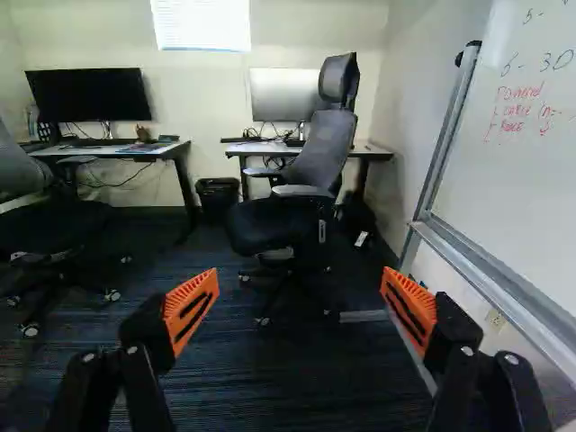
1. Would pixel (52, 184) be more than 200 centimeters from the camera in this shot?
No
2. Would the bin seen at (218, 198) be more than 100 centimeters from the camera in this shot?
Yes
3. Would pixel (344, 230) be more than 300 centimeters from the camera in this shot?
No
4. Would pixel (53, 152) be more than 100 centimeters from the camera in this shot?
Yes
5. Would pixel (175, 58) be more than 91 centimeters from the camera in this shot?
Yes
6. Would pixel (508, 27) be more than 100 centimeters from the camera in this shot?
No
